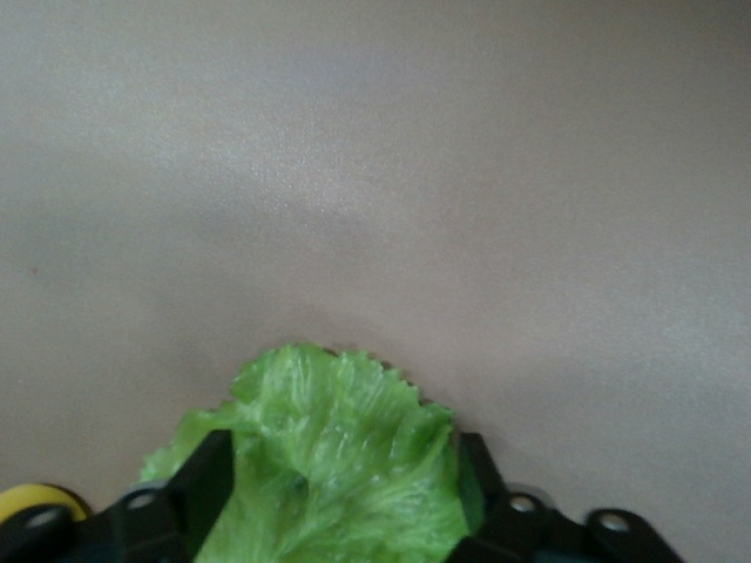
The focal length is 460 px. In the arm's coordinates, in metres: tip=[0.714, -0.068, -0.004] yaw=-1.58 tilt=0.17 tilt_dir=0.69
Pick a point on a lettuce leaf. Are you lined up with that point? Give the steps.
Lettuce leaf: at (330, 400)
Where the gripper would land: (348, 448)
Gap right in the picture: about -0.004 m
Gap up in the picture: about 0.020 m
Picture right, in the arm's axes = (cos(yaw), sin(yaw)) = (cos(-1.58), sin(-1.58)) = (-0.009, -1.000)
Picture up, in the arm's axes = (-sin(yaw), cos(yaw)) = (1.000, -0.009)
Move = gap right * picture right + gap up * picture up = -0.004 * (-0.009, -1.000) + 0.020 * (1.000, -0.009) = (0.020, 0.004) m
Target = tip + move = (0.714, -0.068) + (0.020, 0.004) = (0.734, -0.064) m
Length of the move = sqrt(0.020^2 + 0.004^2) = 0.02040 m
Lined up (within 0.02 m)? 0.02040 >= 0.02, so no
